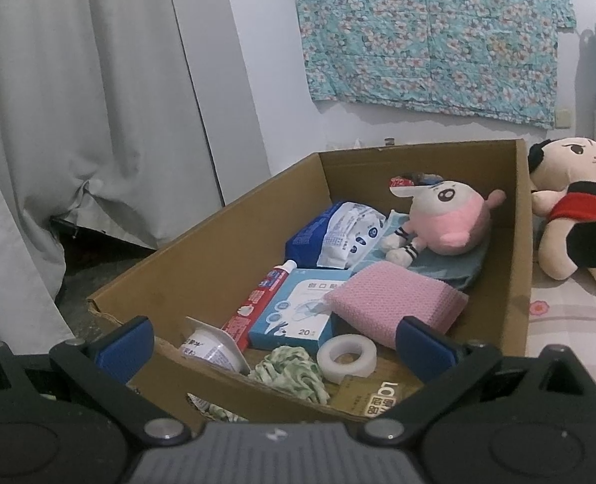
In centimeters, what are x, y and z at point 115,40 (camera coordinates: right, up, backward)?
(-63.2, 70.2, -100.7)

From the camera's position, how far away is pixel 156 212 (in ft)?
4.194

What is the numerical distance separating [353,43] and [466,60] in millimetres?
565

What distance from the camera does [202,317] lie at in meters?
0.353

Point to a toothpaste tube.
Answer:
[257,307]

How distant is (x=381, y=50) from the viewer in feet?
5.074

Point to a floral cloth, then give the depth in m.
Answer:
[427, 2], 1.385 m

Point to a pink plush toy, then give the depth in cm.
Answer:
(452, 222), 36.3 cm

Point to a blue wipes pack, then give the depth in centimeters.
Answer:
(332, 237), 43.6 centimeters

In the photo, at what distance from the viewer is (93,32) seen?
954mm

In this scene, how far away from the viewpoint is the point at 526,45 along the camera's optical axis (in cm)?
131.4

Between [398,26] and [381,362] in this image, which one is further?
[398,26]

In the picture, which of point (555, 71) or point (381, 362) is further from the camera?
point (555, 71)

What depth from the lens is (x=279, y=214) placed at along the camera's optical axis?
447 millimetres

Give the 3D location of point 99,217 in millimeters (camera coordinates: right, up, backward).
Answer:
(-742, 86, -1216)

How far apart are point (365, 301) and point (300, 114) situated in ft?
4.705

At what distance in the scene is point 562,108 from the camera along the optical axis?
1.360 m

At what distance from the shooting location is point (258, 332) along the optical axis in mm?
344

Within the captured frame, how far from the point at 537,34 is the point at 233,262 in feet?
6.053

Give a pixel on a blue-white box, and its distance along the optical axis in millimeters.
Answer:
(297, 312), 359 millimeters

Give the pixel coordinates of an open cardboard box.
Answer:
(517,242)

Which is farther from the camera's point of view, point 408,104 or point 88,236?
point 408,104

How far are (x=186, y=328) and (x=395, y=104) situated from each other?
1623mm
